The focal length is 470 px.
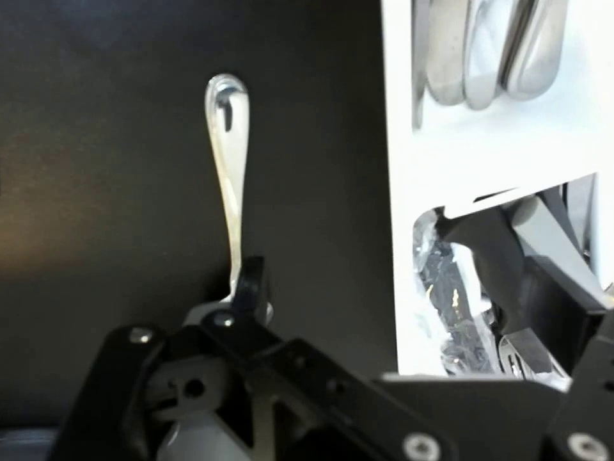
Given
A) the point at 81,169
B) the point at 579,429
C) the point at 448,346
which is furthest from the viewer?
the point at 448,346

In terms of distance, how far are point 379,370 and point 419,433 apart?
292 mm

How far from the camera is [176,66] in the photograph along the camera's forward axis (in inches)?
6.86

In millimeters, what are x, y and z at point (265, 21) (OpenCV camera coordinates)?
(-15, -75, 169)

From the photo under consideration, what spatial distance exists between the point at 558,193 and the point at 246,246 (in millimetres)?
155

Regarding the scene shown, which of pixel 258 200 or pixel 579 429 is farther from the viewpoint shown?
pixel 258 200

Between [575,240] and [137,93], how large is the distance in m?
0.216

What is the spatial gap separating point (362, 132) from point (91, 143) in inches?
4.45

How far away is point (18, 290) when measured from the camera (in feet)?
0.767

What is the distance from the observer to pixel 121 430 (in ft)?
0.264

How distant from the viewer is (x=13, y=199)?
19.9 centimetres

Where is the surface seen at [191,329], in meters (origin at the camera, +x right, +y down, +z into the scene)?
(-0.029, 0.025, 0.117)

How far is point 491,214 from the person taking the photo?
0.205m

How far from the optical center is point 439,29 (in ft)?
0.572

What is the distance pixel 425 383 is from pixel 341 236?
6.19 inches

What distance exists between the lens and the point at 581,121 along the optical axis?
193 millimetres

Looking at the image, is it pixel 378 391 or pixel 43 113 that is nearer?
pixel 378 391

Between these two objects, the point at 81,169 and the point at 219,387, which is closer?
the point at 219,387

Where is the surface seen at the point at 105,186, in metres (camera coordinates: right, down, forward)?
(-0.087, -0.019, 0.203)

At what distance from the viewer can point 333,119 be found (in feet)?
0.659

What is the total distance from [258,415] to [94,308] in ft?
0.613

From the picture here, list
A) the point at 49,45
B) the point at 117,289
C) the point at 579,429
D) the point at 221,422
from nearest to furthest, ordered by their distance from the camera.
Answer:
the point at 579,429 → the point at 221,422 → the point at 49,45 → the point at 117,289

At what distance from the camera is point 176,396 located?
0.113 m
